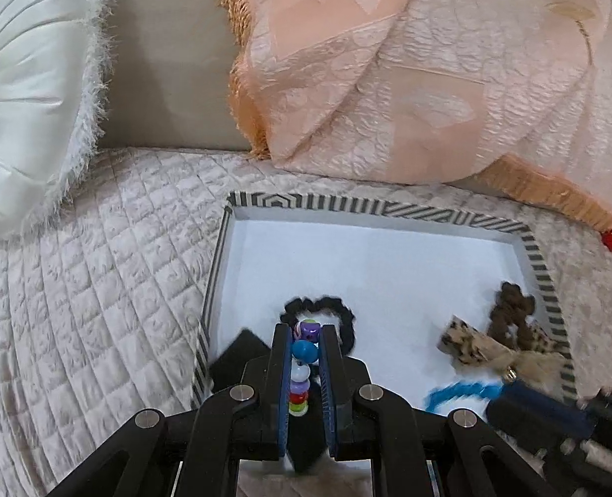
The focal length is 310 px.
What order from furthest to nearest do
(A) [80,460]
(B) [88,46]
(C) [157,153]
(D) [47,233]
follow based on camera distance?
(C) [157,153] > (D) [47,233] > (B) [88,46] > (A) [80,460]

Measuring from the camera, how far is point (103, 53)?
22.4cm

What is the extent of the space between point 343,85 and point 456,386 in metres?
0.288

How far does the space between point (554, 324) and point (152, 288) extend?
15.41 inches

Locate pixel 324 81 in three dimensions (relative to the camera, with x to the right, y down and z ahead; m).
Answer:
(0.018, -0.163, 0.268)

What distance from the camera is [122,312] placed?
0.771 ft

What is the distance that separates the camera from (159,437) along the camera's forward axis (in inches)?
2.28

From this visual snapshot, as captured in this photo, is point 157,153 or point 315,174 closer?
point 315,174

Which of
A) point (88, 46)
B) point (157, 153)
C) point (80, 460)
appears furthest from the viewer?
point (157, 153)

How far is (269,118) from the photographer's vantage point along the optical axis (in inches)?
12.43

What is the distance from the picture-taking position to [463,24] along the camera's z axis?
0.711 feet

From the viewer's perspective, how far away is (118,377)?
0.661ft

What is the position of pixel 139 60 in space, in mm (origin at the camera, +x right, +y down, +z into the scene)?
(-207, -239, 290)

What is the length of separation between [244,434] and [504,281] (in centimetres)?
28.5

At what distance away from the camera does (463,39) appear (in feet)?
0.739

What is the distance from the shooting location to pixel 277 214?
0.288 meters

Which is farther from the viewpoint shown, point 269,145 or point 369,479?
point 269,145

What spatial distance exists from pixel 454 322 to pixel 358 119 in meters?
0.227

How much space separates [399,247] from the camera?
28.9cm

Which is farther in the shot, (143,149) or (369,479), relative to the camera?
(143,149)

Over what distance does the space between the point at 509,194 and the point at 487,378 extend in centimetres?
24.8

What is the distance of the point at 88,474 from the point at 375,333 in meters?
0.226

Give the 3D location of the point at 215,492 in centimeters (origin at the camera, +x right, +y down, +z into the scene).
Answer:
(-1.8, 4.7, 4.4)
